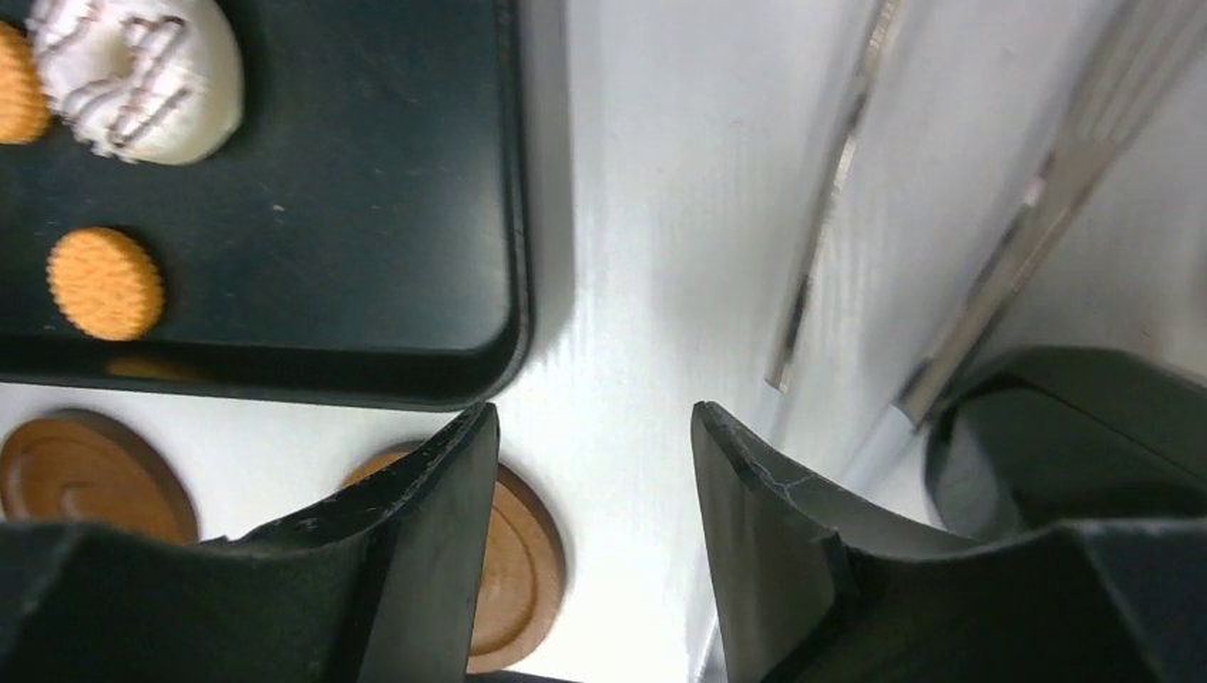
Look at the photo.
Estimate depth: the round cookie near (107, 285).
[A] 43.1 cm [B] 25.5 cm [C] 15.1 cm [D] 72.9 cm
[B]
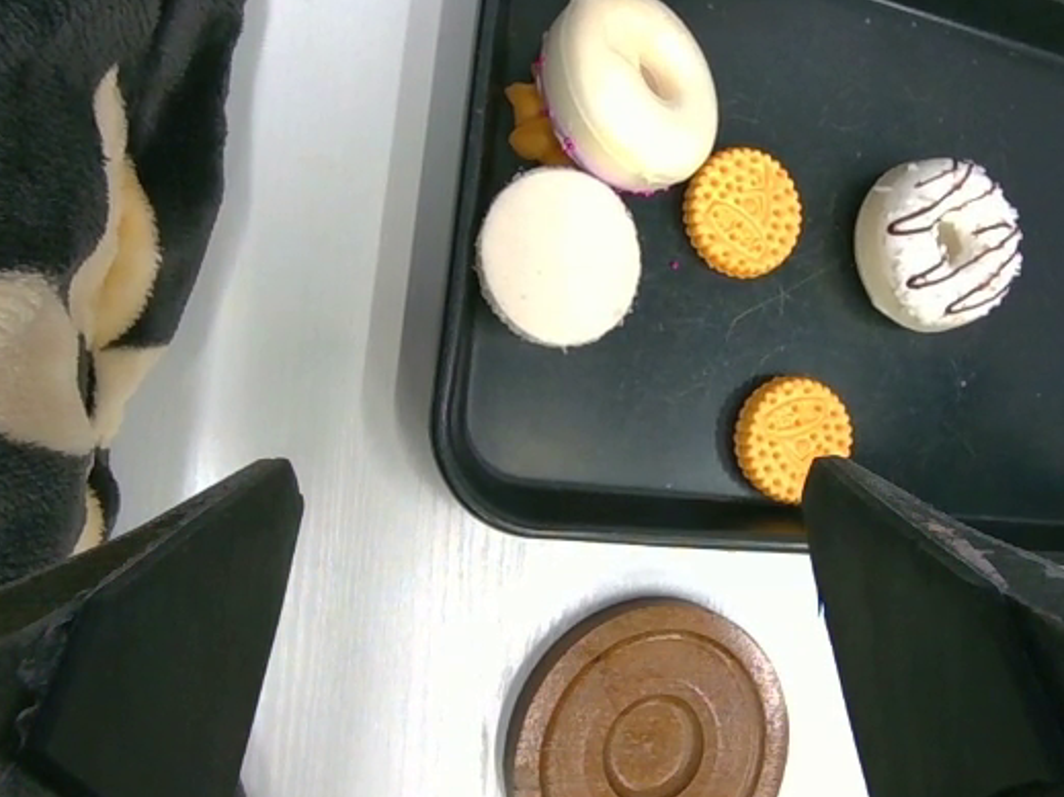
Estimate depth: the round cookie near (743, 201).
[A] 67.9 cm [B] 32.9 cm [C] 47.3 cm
[B]
